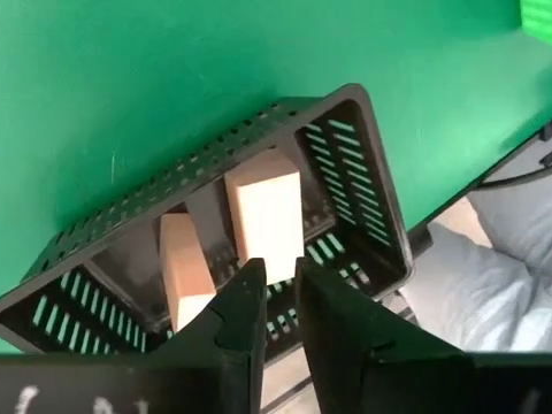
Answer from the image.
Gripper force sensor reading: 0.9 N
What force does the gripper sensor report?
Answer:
It reports 0.9 N.
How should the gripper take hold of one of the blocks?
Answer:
It should close its fingers gently on two opposite sides of the block and lift it straight up, clear of its surroundings.
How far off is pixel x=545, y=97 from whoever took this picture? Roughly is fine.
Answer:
25 cm
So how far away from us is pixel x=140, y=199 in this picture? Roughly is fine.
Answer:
15 cm
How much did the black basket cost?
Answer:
The price of the basket cannot be determined from the photo.
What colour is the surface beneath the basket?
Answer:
It is green.
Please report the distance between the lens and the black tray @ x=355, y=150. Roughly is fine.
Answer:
15 cm
